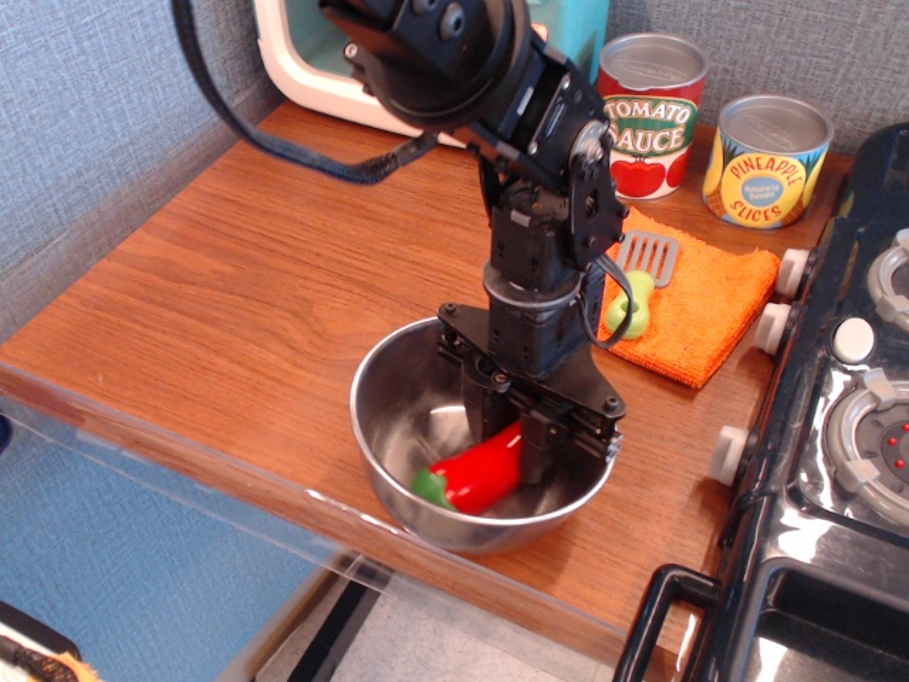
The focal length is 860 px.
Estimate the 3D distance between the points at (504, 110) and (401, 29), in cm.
6.5
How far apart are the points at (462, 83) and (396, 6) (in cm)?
3.1
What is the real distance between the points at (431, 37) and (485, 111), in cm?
3.1
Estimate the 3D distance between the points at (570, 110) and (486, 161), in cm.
3.7
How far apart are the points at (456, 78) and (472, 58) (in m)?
0.007
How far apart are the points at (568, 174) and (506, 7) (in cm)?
8.5
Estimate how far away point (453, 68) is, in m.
0.222
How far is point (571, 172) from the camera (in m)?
0.299
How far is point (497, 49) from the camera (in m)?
0.222
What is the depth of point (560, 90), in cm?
26.9
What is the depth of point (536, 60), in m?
0.260
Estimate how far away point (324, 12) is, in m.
0.210
